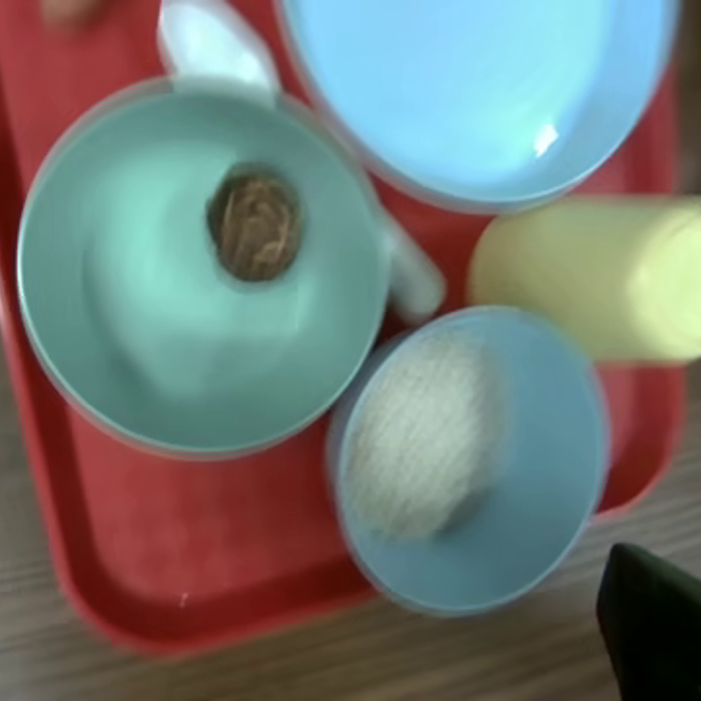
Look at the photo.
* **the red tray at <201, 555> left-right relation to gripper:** left
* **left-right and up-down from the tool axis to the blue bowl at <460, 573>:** 7 cm to the right; 13 cm down
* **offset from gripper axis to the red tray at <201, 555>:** 4 cm to the left; 12 cm down
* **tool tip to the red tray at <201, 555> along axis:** 13 cm
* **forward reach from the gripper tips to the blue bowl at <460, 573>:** 13 cm
